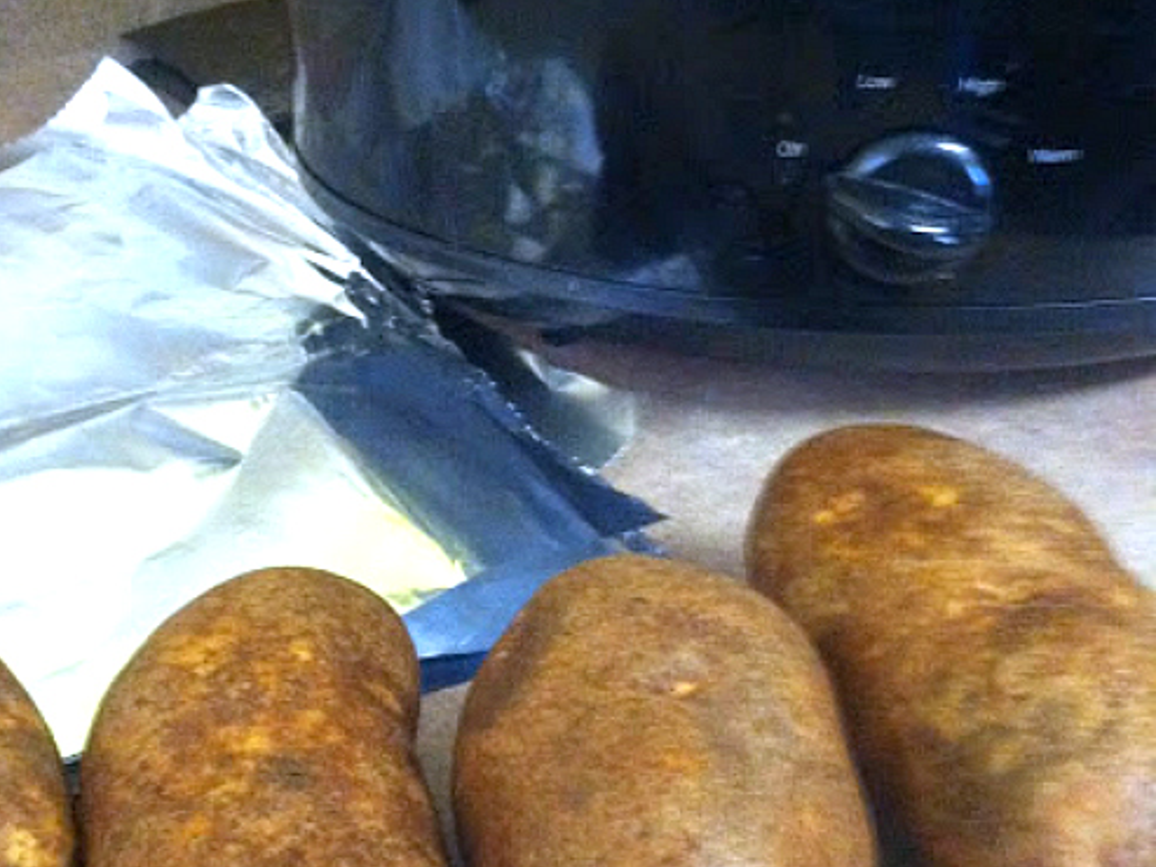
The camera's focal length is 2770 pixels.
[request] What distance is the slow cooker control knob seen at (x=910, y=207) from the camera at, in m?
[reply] 0.686 meters.
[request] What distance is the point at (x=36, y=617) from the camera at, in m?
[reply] 0.696 meters.
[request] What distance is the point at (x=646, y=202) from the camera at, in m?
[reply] 0.711 meters.
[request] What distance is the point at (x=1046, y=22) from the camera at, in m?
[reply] 0.670 meters.
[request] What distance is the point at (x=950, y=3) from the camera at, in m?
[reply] 0.666 meters.
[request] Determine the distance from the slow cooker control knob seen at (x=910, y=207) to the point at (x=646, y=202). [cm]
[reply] 6.9 centimeters.
